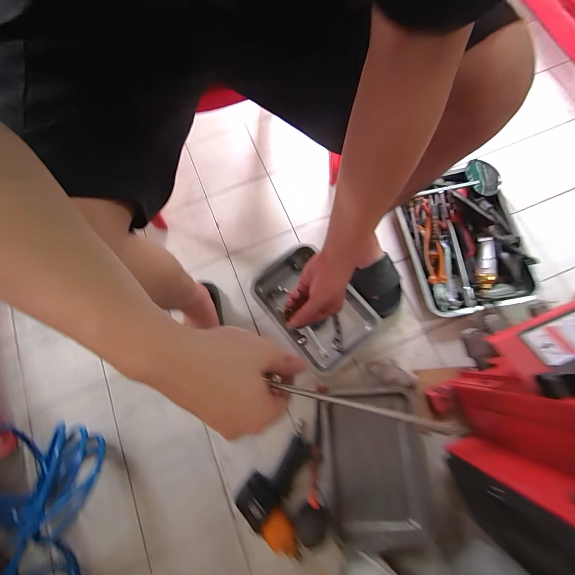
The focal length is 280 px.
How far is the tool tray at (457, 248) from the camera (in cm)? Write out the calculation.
Endpoints: (450, 170), (507, 305)
Actual size ≈ 38.8 cm
Apparent size = √((507 − 450)² + (305 − 170)²) = 147 px
Depth = focal length × actual size / apparent size = 280 × 38.8 / 147 = 73.9 cm
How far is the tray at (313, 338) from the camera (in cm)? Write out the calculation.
Endpoints: (273, 262), (355, 351)
Actual size ≈ 31.4 cm
Apparent size = √((355 − 273)² + (351 − 262)²) = 121 px
Depth = focal length × actual size / apparent size = 280 × 31.4 / 121 = 72.7 cm
